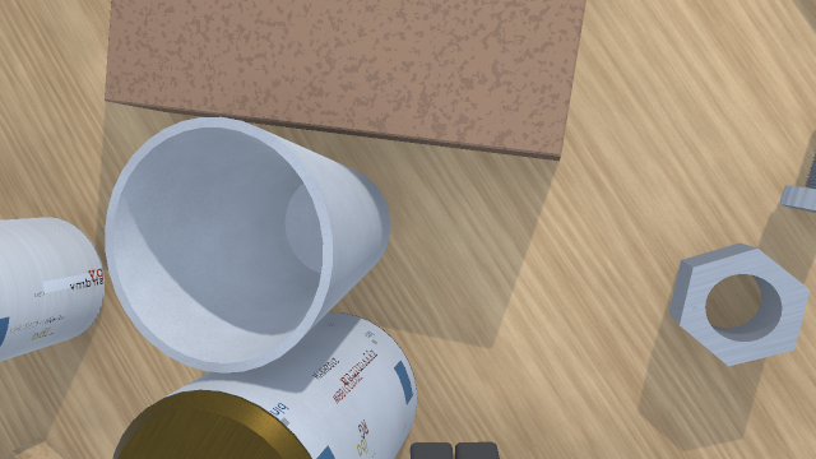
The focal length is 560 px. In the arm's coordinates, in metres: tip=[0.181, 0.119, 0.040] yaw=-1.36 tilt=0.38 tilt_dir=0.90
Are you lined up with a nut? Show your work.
Nut: pixel (769, 318)
Going straight down, the gripper lands at: (499, 327)
Error right in the image ~ 0.100 m
Error up in the image ~ 0.013 m
Image right, in the arm's axes = (cos(yaw), sin(yaw)) = (cos(-1.36), sin(-1.36)) = (0.209, -0.978)
Image up, in the arm's axes = (-sin(yaw), cos(yaw)) = (0.978, 0.209)
Move = error right * image right + error up * image up = 0.100 * (0.209, -0.978) + 0.013 * (0.978, 0.209) = (0.034, -0.095) m
New position = tip + move = (0.181, 0.119) + (0.034, -0.095) = (0.215, 0.024) m
Distance to move = sqrt(0.034**2 + (-0.095)**2) = 0.101 m
Lined up (within 0.02 m)? 0.101 >= 0.02, so no
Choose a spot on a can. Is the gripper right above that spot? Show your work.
Can: pixel (290, 403)
Going straight down, the gripper lands at: (499, 327)
Error right in the image ~ -0.054 m
Error up in the image ~ -0.002 m
Image right, in the arm's axes = (cos(yaw), sin(yaw)) = (cos(-1.36), sin(-1.36)) = (0.209, -0.978)
Image up, in the arm's axes = (-sin(yaw), cos(yaw)) = (0.978, 0.209)
Move = error right * image right + error up * image up = -0.054 * (0.209, -0.978) + (-0.002) * (0.978, 0.209) = (-0.013, 0.052) m
New position = tip + move = (0.181, 0.119) + (-0.013, 0.052) = (0.168, 0.171) m
Distance to move = sqrt((-0.013)**2 + 0.052**2) = 0.054 m
Lined up (within 0.02 m)? 0.054 >= 0.02, so no
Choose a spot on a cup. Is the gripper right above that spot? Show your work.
Cup: pixel (236, 241)
Going straight down, the gripper lands at: (499, 327)
Error right in the image ~ -0.103 m
Error up in the image ~ 0.040 m
Image right, in the arm's axes = (cos(yaw), sin(yaw)) = (cos(-1.36), sin(-1.36)) = (0.209, -0.978)
Image up, in the arm's axes = (-sin(yaw), cos(yaw)) = (0.978, 0.209)
Move = error right * image right + error up * image up = -0.103 * (0.209, -0.978) + 0.040 * (0.978, 0.209) = (0.018, 0.109) m
New position = tip + move = (0.181, 0.119) + (0.018, 0.109) = (0.199, 0.228) m
Distance to move = sqrt(0.018**2 + 0.109**2) = 0.110 m
Lined up (within 0.02 m)? 0.110 >= 0.02, so no
